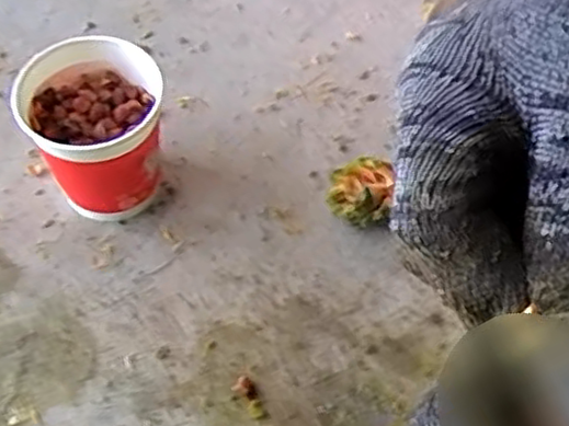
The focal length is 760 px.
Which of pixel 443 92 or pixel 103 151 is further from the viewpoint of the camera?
pixel 103 151

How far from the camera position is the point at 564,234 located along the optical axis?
0.687ft

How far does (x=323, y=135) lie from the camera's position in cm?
46.9

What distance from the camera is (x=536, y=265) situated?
0.704 ft

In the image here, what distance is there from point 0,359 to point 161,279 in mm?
89

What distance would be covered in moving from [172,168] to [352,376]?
0.162m

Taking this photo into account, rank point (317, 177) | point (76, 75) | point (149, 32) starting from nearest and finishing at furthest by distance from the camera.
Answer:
1. point (76, 75)
2. point (317, 177)
3. point (149, 32)

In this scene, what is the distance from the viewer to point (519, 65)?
214 millimetres

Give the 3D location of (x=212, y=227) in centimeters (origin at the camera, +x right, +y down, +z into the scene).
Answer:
(-4.1, 0.8, 43.2)

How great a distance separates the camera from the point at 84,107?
15.37 inches

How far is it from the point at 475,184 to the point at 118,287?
24.8cm

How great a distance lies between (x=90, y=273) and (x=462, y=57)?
26.2 centimetres

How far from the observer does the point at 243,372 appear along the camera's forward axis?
1.280 feet

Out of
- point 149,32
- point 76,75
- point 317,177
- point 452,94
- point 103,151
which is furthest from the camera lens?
point 149,32

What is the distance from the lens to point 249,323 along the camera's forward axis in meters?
0.404

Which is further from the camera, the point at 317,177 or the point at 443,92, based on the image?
the point at 317,177

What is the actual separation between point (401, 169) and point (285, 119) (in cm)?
25.6

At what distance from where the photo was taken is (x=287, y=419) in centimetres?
37.8

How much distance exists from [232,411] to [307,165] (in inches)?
6.02

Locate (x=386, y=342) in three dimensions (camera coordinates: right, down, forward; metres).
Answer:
(0.054, 0.068, 0.401)

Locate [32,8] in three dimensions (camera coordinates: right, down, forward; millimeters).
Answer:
(-167, -136, 507)

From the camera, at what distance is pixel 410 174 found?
0.218 m

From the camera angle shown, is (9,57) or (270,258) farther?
(9,57)
